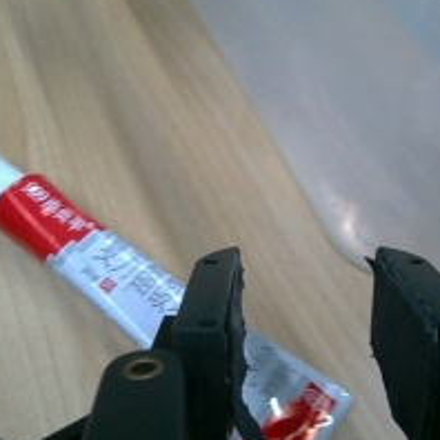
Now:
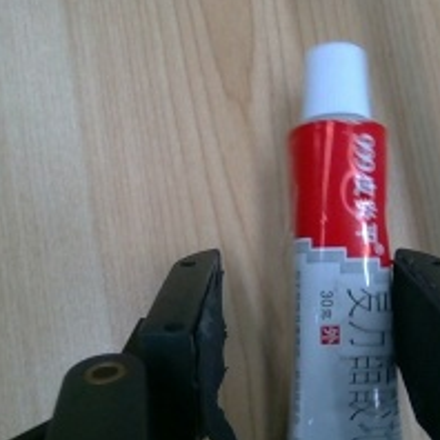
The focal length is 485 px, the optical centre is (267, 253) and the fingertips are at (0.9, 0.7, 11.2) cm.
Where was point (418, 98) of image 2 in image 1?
[145, 139]
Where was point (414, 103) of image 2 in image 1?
[143, 142]
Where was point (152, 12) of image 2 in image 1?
out of view
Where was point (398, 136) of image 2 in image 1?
[135, 164]
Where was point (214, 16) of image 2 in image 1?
out of view
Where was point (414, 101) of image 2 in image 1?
[143, 141]
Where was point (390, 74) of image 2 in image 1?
[123, 129]
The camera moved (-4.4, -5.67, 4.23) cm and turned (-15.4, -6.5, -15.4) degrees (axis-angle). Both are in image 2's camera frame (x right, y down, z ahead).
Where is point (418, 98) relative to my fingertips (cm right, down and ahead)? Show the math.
Same point in image 1: (145, 139)
Lens distortion: small
Corrected for the turn = (145, 139) rotated by (15.4, 6.5, 15.4) degrees = (247, -31)
Parallax in x = 247 − 418 = -171 px
Pixels from centre = 247 − 267 = -20 px
Depth = (focal length × move right − pixels from centre × move ahead) ÷ parallax = (485 × (-4.4) − (-20) × 4.23) ÷ (-171) = (-2134 − (-84.6)) ÷ (-171) = -2049.4 ÷ (-171) = 12.0 cm
Right of the camera = (x − centre x) × depth ÷ focal length = (418 − 267) × 12.0 ÷ 485 = 3.7 cm
Down from the camera = (y − centre y) × depth ÷ focal length = (98 − 253) × 12.0 ÷ 485 = -3.8 cm
From the fingertips = (right, down, depth) − fingertips = (3.7, -3.8, 12.0) − (0.9, 0.7, 11.2) = (2.8, -4.5, 0.8) cm
Between the fingers? no
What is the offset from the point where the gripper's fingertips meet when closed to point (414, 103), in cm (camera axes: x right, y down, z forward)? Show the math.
Same point in image 1: (143, 142)
Lens distortion: small
Corrected for the turn = (143, 142) rotated by (15.4, 6.5, 15.4) degrees = (245, -28)
Parallax in x = 245 − 414 = -169 px
Pixels from centre = 245 − 267 = -22 px
Depth = (focal length × move right − pixels from centre × move ahead) ÷ parallax = (485 × (-4.4) − (-22) × 4.23) ÷ (-169) = (-2134 − (-93.06)) ÷ (-169) = -2040.94 ÷ (-169) = 12.1 cm
Right of the camera = (x − centre x) × depth ÷ focal length = (414 − 267) × 12.1 ÷ 485 = 3.7 cm
Down from the camera = (y − centre y) × depth ÷ focal length = (103 − 253) × 12.1 ÷ 485 = -3.7 cm
From the fingertips = (right, down, depth) − fingertips = (3.7, -3.7, 12.1) − (0.9, 0.7, 11.2) = (2.8, -4.4, 0.9) cm
Between the fingers? no
